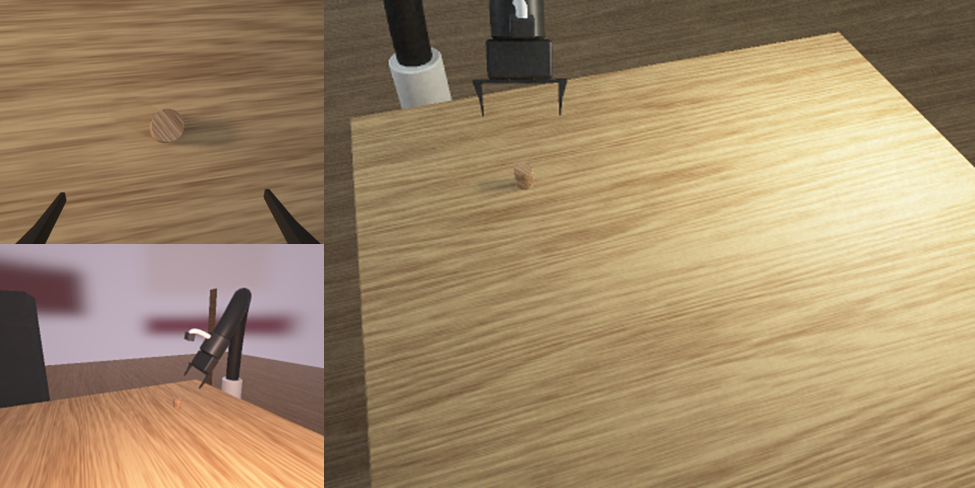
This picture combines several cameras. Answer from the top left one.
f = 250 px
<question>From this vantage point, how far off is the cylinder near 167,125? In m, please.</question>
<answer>Its depth is about 0.198 m.</answer>
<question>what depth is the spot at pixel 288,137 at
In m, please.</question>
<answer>0.236 m.</answer>
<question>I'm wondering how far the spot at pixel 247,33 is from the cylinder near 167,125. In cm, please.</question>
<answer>My estimate is 13.3 cm.</answer>
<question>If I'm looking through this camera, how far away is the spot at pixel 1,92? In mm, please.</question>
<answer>Roughly 214 mm.</answer>
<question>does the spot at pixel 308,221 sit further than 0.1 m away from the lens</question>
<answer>yes</answer>
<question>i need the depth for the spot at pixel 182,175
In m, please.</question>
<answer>About 0.221 m.</answer>
